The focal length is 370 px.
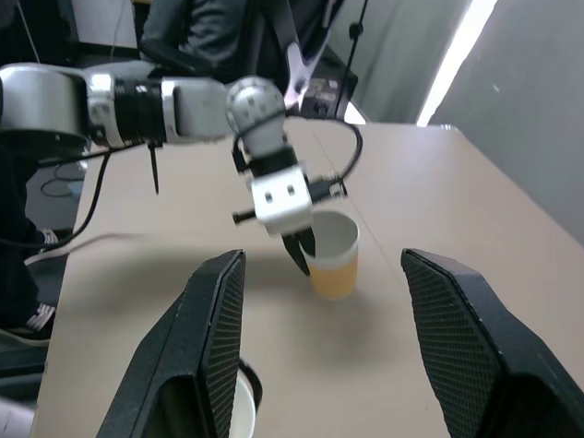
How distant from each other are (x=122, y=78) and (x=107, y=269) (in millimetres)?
214

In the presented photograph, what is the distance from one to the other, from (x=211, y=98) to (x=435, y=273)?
297 millimetres

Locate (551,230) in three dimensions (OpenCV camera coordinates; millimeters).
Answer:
(466, 20, 654)

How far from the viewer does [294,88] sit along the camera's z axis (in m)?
1.14

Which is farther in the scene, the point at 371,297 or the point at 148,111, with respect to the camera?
the point at 371,297

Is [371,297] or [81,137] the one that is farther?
[371,297]

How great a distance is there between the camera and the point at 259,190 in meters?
0.31

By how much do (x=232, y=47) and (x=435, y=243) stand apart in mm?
966

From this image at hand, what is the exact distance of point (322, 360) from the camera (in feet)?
1.26

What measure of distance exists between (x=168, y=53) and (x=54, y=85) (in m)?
0.94

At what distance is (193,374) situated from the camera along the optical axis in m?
0.06

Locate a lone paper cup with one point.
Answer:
(333, 256)

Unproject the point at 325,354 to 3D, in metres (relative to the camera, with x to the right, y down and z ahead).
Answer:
(0.035, 0.145, 0.389)

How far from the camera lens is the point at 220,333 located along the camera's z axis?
7.1cm

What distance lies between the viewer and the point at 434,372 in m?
0.09

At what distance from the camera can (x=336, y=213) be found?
41.2cm

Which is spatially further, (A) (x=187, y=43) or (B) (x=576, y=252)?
(A) (x=187, y=43)

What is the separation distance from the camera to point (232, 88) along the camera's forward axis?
1.082 feet
